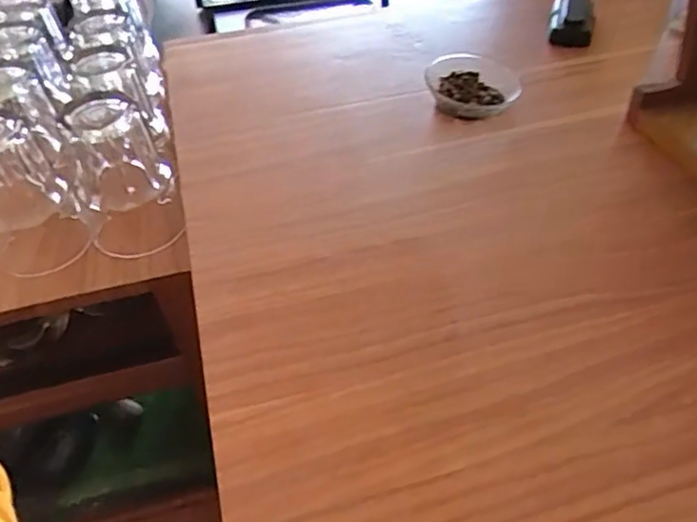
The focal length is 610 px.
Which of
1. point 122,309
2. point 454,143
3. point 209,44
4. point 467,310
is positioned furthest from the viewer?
point 209,44

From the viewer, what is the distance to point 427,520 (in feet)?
1.168

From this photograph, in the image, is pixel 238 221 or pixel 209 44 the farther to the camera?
pixel 209 44

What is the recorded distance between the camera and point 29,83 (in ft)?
1.836

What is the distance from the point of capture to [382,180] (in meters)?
0.573

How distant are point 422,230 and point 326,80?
27.8 centimetres

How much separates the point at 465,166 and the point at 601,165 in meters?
0.128

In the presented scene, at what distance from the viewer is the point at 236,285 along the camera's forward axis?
0.492 metres

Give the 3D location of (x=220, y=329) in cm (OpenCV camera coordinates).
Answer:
(-9.8, 5.2, 46.4)

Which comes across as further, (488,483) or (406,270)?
(406,270)

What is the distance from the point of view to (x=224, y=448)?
390 mm

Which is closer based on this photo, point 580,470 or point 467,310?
point 580,470

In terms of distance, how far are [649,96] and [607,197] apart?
0.401 feet

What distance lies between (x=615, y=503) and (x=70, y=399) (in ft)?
1.801

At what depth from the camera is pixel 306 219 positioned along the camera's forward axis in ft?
1.775

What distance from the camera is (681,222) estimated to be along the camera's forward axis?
1.714 feet

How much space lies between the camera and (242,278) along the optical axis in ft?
1.630

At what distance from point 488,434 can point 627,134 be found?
36.2 centimetres

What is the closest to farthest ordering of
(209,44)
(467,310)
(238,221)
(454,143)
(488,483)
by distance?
(488,483) < (467,310) < (238,221) < (454,143) < (209,44)

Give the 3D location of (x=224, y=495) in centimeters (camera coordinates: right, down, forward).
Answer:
(-7.5, 14.2, 36.7)

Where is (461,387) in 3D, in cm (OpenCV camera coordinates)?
(7.7, 8.7, 41.7)

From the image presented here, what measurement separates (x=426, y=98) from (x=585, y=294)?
288 millimetres

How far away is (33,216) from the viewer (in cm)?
53.9
